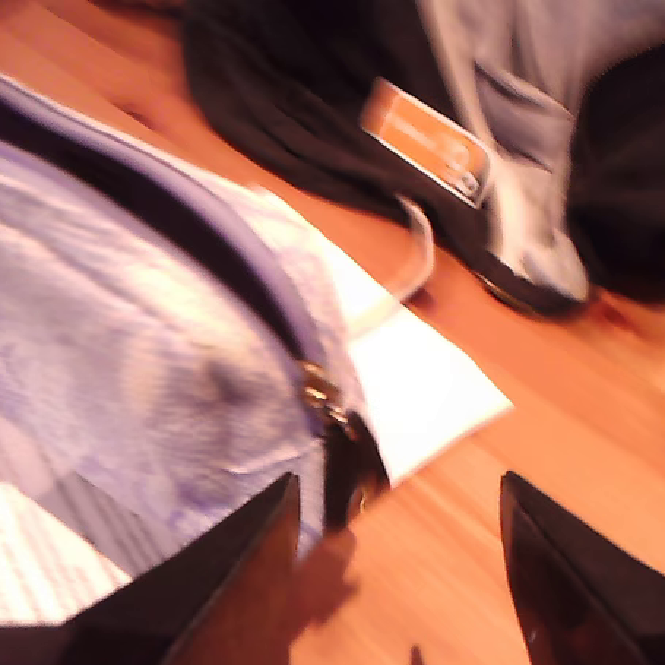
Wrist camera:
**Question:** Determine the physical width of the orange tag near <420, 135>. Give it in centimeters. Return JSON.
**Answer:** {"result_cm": 3.6}

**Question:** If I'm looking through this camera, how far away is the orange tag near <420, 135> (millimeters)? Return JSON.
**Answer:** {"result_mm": 439}

